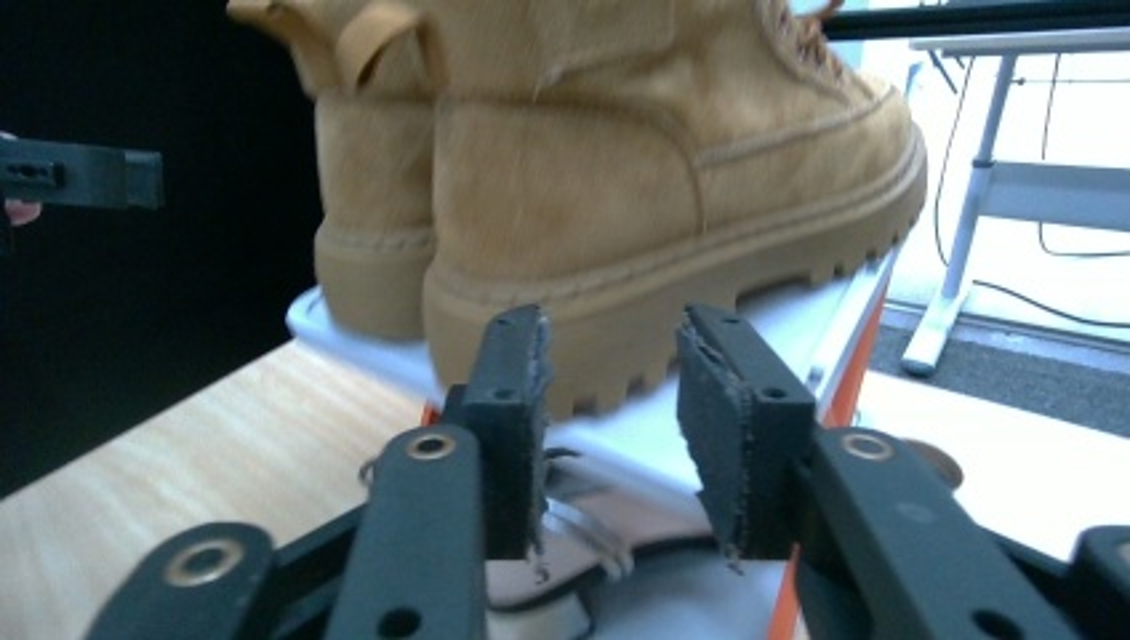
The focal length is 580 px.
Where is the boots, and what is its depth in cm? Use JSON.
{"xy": [627, 161], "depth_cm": 16.6}
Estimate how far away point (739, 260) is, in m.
0.199
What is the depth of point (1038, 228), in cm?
181.6
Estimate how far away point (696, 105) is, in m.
0.174
